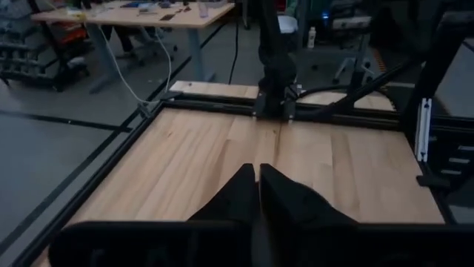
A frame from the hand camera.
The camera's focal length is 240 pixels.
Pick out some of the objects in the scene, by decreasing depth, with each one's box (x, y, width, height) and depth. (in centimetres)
office chair: [130, 27, 48, 39], 340.1 cm
storage bin rack: [0, 0, 88, 91], 284.0 cm
white plastic bottle: [307, 27, 9, 22], 265.8 cm
wooden top desk: [31, 1, 203, 27], 240.6 cm
wooden top desk: [70, 82, 373, 141], 62.0 cm

